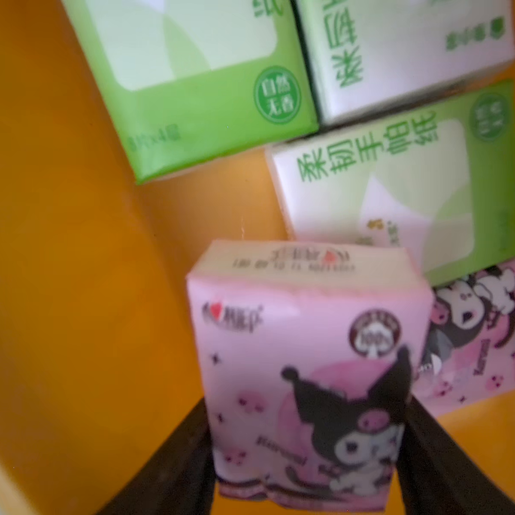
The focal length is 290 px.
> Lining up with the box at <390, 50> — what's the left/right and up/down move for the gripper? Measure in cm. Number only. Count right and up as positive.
[2.3, 9.9]
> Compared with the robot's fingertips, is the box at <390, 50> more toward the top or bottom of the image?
top
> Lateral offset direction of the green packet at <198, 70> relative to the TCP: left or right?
left
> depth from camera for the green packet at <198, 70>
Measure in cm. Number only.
7.2
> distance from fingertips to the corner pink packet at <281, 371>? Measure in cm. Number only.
3.7
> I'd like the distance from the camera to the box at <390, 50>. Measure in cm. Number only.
7.6
